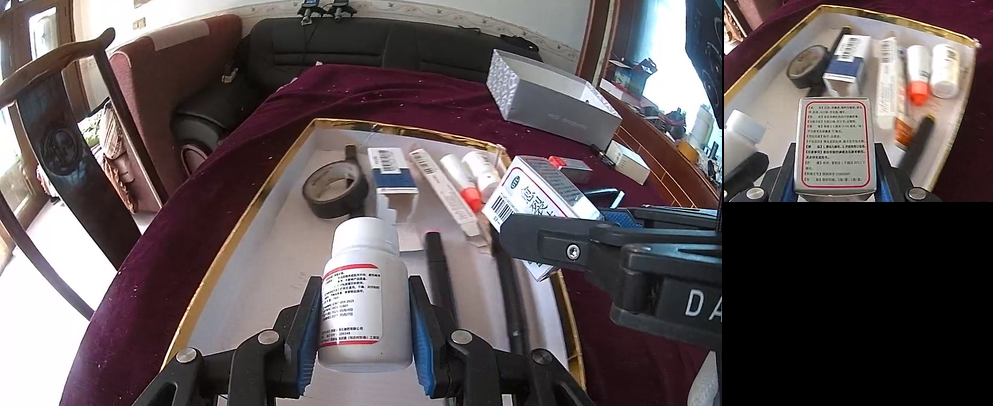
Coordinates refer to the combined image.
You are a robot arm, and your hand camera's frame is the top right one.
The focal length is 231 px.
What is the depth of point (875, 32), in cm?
30.5
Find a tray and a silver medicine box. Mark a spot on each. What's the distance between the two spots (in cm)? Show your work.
Tray: at (764, 109), depth ≈ 27.3 cm
Silver medicine box: at (833, 132), depth ≈ 10.0 cm
Offset across the image ≈ 8.5 cm
Depth offset = 27.3 - 10.0 = 17.3 cm
Total distance = √(offset across the image² + depth offset²) = √(8.5² + 17.3²) = 19.3 cm
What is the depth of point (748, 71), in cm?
26.6
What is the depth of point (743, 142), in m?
0.150
